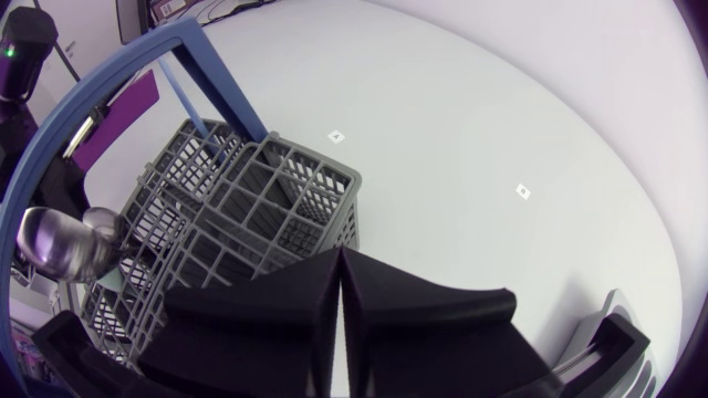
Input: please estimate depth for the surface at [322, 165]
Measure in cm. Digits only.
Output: 13.5
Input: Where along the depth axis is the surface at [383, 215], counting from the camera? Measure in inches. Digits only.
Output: 9.6
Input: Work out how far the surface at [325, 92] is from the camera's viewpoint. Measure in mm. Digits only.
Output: 343
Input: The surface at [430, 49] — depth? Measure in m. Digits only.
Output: 0.390
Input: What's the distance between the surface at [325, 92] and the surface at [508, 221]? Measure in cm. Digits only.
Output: 29.0
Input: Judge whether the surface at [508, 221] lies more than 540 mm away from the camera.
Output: no
